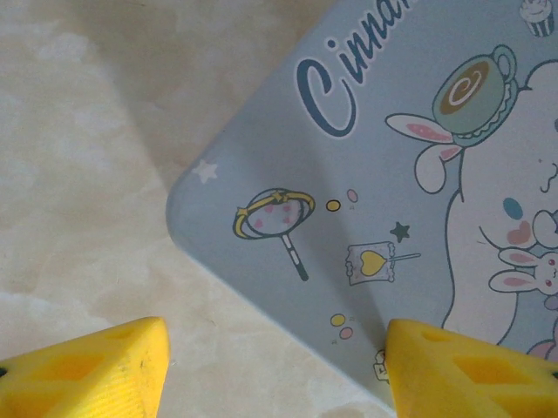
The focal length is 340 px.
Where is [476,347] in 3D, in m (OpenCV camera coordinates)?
(0.044, 0.029, 0.073)

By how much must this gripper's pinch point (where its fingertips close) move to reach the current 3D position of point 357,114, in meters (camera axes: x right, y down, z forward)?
(0.023, -0.061, 0.001)

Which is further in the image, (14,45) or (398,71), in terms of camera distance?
(14,45)

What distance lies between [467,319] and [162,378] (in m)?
0.09

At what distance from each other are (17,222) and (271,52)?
140mm

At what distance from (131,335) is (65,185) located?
3.88 inches

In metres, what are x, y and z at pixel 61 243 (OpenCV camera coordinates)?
(-0.091, 0.014, 0.146)

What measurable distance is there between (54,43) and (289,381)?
0.19 meters

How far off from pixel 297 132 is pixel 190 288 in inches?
3.80

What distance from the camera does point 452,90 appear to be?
0.335 ft

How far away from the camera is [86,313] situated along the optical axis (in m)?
0.15

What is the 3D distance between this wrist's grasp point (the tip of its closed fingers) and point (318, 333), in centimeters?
1.2

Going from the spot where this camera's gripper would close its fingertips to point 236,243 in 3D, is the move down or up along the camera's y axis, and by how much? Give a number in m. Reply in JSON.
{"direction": "up", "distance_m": 0.026}

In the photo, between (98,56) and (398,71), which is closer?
(398,71)

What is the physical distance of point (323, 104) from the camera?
0.304 ft

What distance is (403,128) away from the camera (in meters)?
0.10

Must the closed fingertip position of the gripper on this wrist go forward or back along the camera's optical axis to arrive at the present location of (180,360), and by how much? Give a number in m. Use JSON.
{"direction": "forward", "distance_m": 0.059}

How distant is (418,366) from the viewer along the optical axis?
2.89 inches

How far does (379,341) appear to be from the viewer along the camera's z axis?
0.09 meters

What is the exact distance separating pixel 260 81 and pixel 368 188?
0.10 metres

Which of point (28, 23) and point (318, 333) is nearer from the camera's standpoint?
point (318, 333)

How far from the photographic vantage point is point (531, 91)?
4.23 inches

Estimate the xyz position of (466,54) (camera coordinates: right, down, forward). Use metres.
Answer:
(0.059, -0.048, 0.103)

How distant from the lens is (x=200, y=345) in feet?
0.51

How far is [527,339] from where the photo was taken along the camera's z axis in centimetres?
10.2
